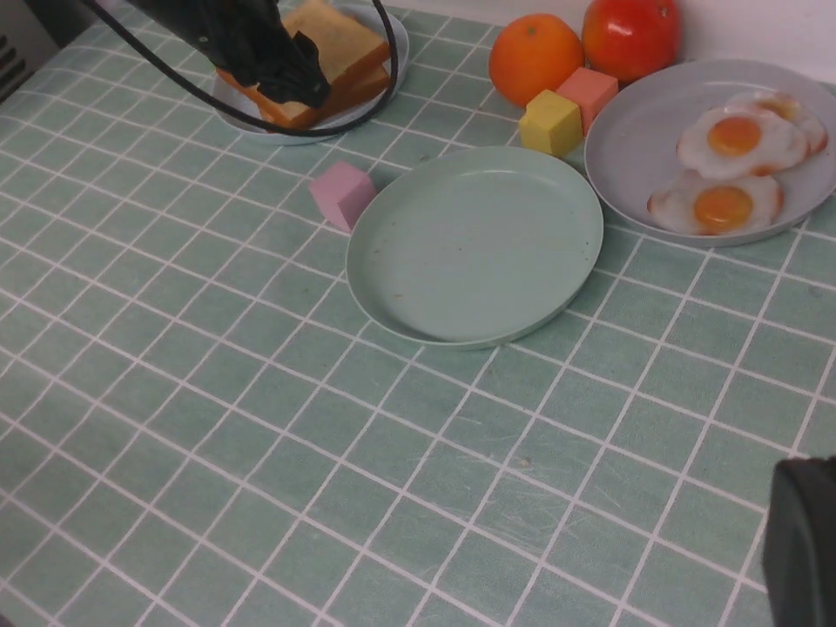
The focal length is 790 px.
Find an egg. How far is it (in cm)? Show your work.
Pixel: (700, 205)
Endpoints: (649, 199), (780, 210)
Size in pixels = sqrt((780 - 649)**2 + (210 - 199)**2) = 131 px
True size ~ 9.2 cm
Depth = focal length * true size / size in pixels = 790 * 9.2 / 131 = 55.5 cm
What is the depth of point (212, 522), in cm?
50.0
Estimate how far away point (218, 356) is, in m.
0.585
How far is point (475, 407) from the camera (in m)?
0.514
